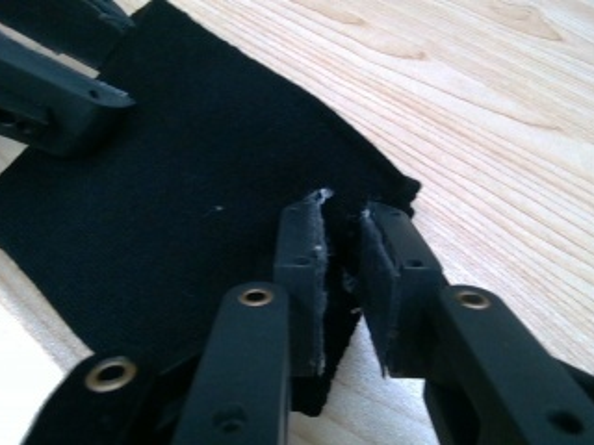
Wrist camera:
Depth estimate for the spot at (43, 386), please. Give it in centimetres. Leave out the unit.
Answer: 10.3
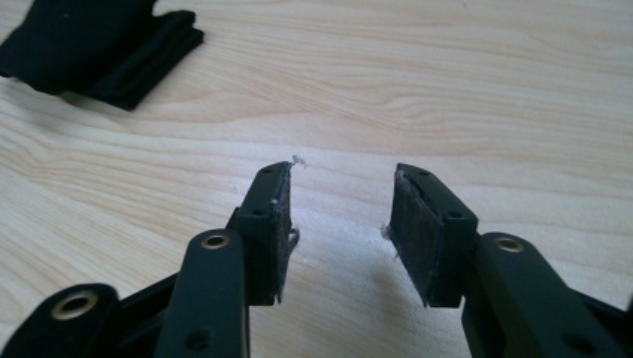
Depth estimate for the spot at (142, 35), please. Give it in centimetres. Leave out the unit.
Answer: 18.6
